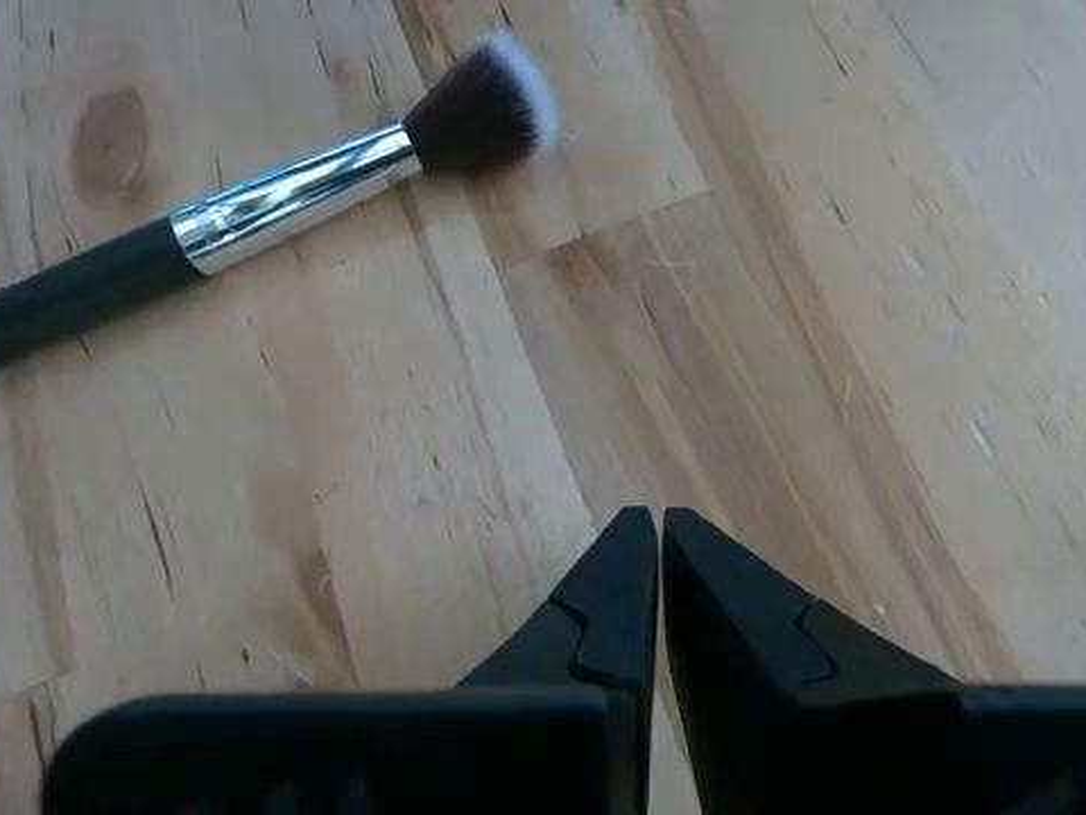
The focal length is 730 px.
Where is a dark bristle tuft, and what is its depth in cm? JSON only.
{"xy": [480, 123], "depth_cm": 13.5}
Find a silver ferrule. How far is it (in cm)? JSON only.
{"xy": [238, 222], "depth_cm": 13.3}
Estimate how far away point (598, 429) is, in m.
0.13
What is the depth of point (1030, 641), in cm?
11.2
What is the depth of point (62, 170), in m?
0.15
